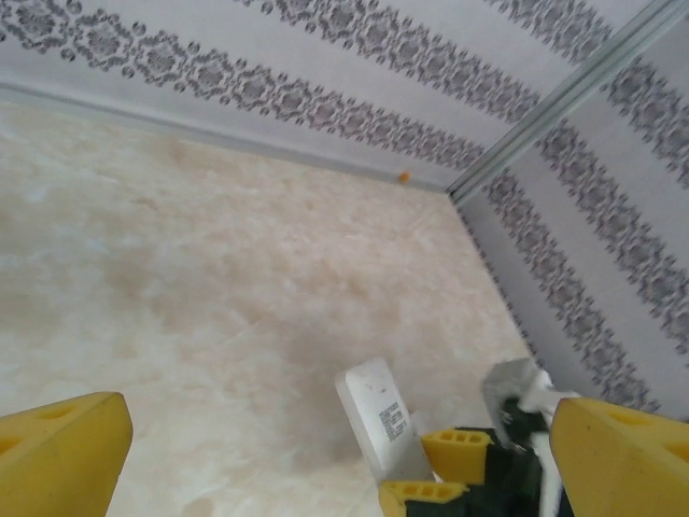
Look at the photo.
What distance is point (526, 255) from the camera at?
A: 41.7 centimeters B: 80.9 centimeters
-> B
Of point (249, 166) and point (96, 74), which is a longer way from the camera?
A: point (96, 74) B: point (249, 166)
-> B
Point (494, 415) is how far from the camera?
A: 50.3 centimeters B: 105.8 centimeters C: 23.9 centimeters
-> C
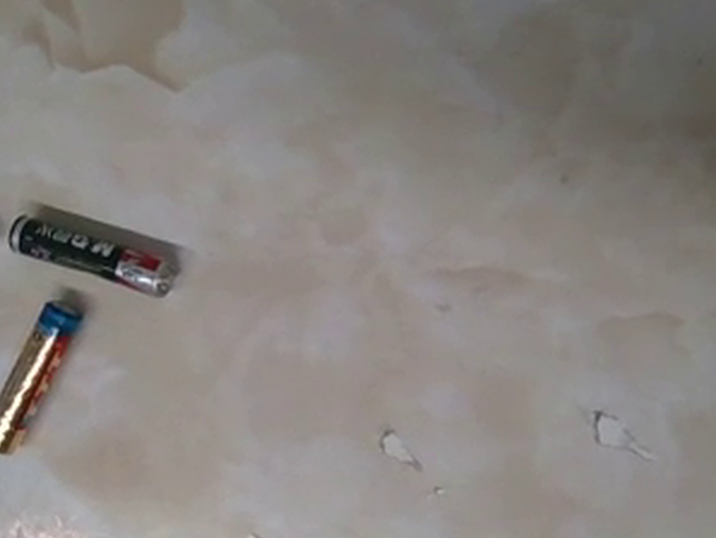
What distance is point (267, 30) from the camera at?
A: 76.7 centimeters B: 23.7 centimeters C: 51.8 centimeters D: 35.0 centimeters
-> B
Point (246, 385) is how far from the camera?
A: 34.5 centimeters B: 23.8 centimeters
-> B
